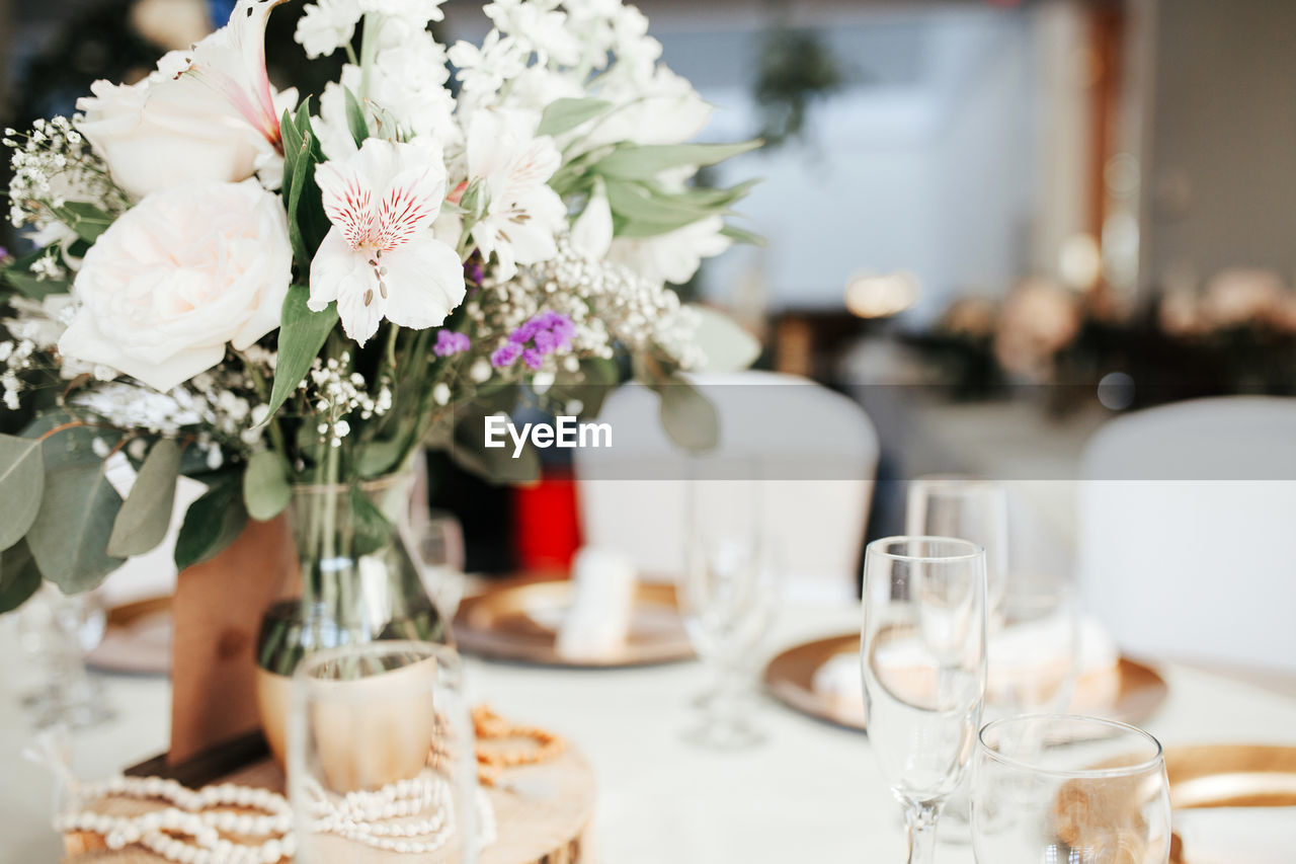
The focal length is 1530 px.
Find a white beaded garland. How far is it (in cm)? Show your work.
Location: (272, 818)
Endpoints: (55, 822), (494, 818)
Span in the image = sqrt((494 - 55)^2 + (822 - 818)^2) = 439 px
True span ≈ 24.5 cm
Depth = focal length * true span / span in the image = 1530 * 24.5 / 439 = 85.4 cm
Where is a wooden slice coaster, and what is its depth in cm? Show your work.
Location: (518, 817)
Endpoints: (68, 837), (592, 809)
Span in the image = sqrt((592 - 68)^2 + (837 - 809)^2) = 525 px
True span ≈ 30.3 cm
Depth = focal length * true span / span in the image = 1530 * 30.3 / 525 = 88.3 cm
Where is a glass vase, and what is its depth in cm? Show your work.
Location: (342, 587)
Endpoints: (264, 733), (405, 471)
Span in the image = sqrt((405 - 264)^2 + (733 - 471)^2) = 298 px
True span ≈ 17.4 cm
Depth = focal length * true span / span in the image = 1530 * 17.4 / 298 = 89.3 cm
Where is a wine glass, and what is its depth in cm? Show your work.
Location: (923, 670)
Endpoints: (920, 862), (923, 537)
Span in the image = sqrt((923 - 920)^2 + (862 - 537)^2) = 325 px
True span ≈ 16.7 cm
Depth = focal length * true span / span in the image = 1530 * 16.7 / 325 = 78.6 cm
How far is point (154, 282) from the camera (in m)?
0.756
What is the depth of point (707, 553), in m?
1.115
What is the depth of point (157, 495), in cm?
83.9
